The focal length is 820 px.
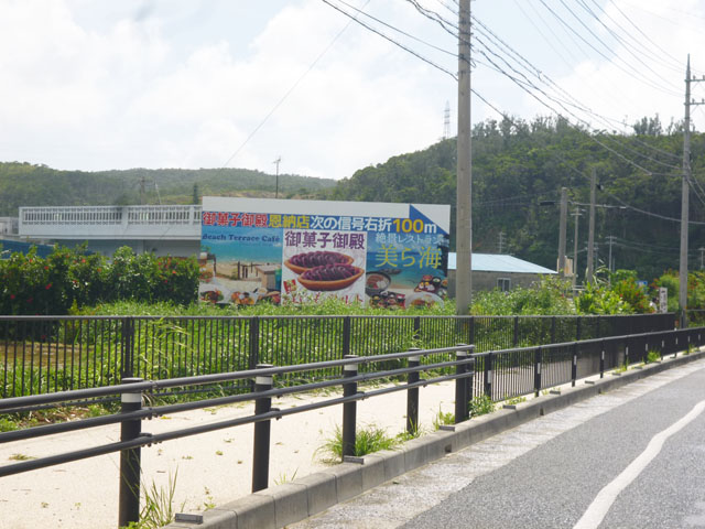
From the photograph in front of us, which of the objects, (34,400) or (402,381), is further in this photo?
(402,381)

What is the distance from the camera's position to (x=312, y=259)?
37.4 metres

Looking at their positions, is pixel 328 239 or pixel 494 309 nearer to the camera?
pixel 494 309

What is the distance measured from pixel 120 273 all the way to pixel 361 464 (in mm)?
18013

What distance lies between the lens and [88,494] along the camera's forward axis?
255 inches

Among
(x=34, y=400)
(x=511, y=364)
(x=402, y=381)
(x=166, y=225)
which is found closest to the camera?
(x=34, y=400)

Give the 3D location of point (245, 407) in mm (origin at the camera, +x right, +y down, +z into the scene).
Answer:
(-1510, 2006, 11508)

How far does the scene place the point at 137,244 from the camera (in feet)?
226

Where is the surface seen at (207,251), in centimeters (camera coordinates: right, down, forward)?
(-660, -58, 3728)

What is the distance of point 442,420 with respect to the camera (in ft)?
33.9

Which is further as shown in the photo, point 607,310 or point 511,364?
point 607,310

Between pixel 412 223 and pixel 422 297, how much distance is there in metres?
3.38

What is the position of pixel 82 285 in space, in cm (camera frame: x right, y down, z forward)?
(-694, 55, 2100)

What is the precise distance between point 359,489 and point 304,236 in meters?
30.6

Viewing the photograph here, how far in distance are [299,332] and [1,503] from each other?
279 inches

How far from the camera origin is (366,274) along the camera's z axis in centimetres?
3719

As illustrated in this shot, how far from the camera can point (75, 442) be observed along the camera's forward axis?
8359 millimetres

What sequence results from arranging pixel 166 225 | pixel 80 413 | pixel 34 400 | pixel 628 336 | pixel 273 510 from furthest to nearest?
pixel 166 225 → pixel 628 336 → pixel 80 413 → pixel 273 510 → pixel 34 400

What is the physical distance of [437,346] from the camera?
50.8 ft

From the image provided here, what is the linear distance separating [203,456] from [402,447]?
6.53 feet

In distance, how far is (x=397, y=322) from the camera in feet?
49.0

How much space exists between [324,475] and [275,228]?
31.3m

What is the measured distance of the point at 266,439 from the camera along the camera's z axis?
6.27 m
